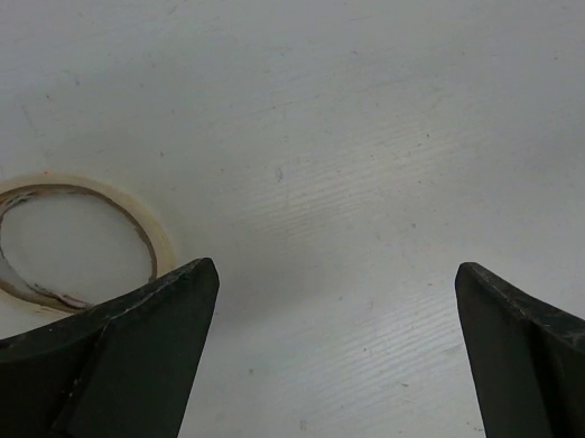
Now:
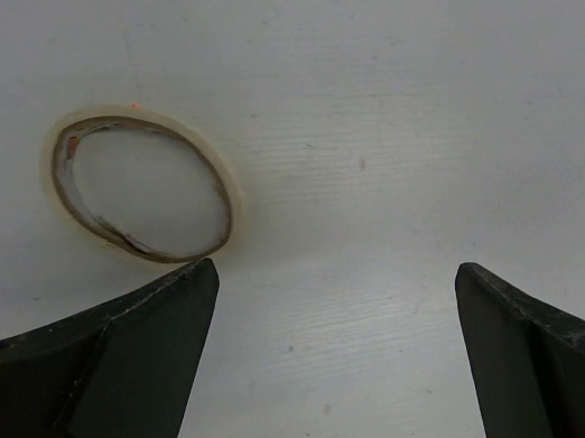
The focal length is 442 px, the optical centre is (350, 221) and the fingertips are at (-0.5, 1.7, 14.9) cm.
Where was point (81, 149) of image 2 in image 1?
[5, 225]
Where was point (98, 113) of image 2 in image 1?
[10, 186]
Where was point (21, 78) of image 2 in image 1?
out of view
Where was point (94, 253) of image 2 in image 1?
[33, 317]
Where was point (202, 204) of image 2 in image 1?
[128, 250]
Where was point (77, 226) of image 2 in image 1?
[9, 297]
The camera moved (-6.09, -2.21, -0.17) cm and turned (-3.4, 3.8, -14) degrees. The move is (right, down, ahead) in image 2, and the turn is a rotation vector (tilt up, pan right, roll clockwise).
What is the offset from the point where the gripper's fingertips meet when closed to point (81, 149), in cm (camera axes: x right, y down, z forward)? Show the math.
Match in image 1: (5, 225)
Lens distortion: small
Without the rotation = (5, 225) rotated by (3.4, -3.8, 14) degrees = (-34, 106)
Shift in x = -34 - 81 = -115 px
Pixels from centre = -34 - 350 = -384 px
Depth = (focal length · move right - pixels from centre · move ahead) / shift = (442 · (-6.09) - (-384) · (-0.17)) / (-115) = (-2691.78 - 65.28) / (-115) = -2757.06 / (-115) = 24.0 cm
Right of the camera ≈ -14.8 cm
Down from the camera ≈ -4.0 cm
Offset = (right, down, depth) - fingertips = (-14.8, -4.0, 24.0) - (-0.5, 1.7, 14.9) = (-14.3, -5.7, 9.1) cm
Is that point where the fingertips would close? no
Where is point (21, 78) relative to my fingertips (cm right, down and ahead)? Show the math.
Match in image 1: out of view, so can't triangulate
Estimated depth ≈ 22.5 cm
Right of the camera ≈ -17.0 cm
Down from the camera ≈ -7.4 cm
Offset = (right, down, depth) - fingertips = (-17.0, -7.4, 22.5) - (-0.5, 1.7, 14.9) = (-16.5, -9.1, 7.6) cm
Is that point where the fingertips would close? no
